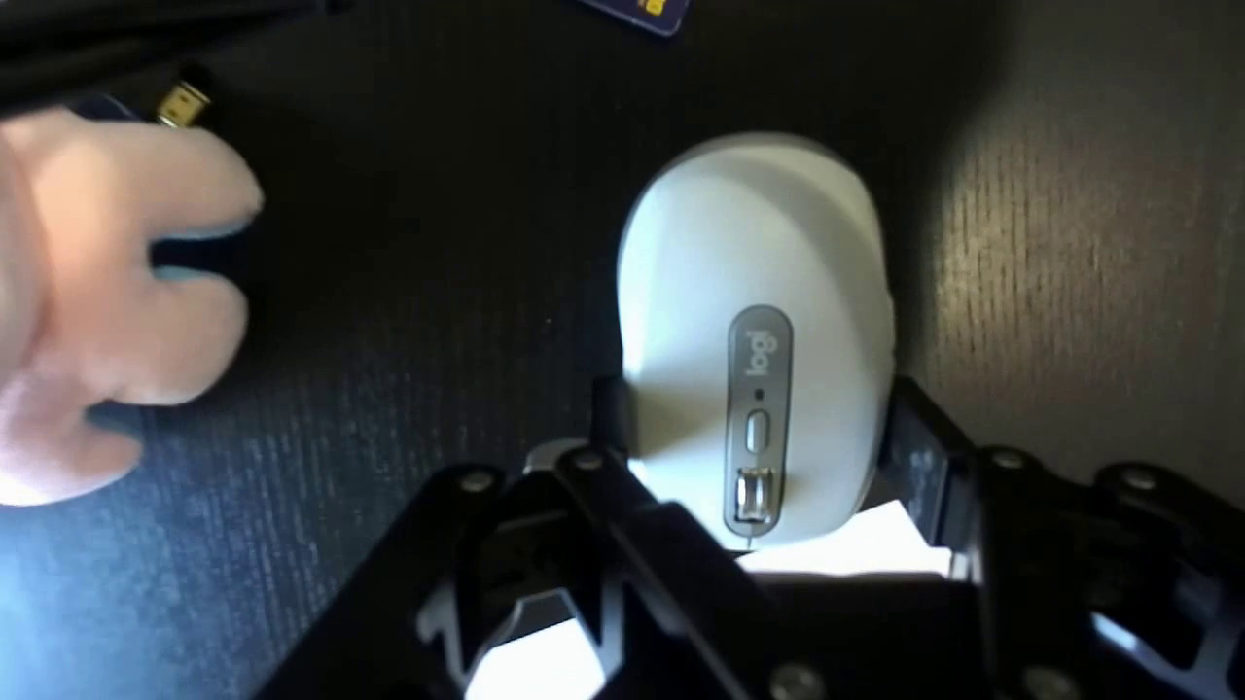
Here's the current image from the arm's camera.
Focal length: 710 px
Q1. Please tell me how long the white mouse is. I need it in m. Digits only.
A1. 0.094

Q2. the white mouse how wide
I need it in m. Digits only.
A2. 0.061

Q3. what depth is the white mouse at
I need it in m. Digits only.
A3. 0.156

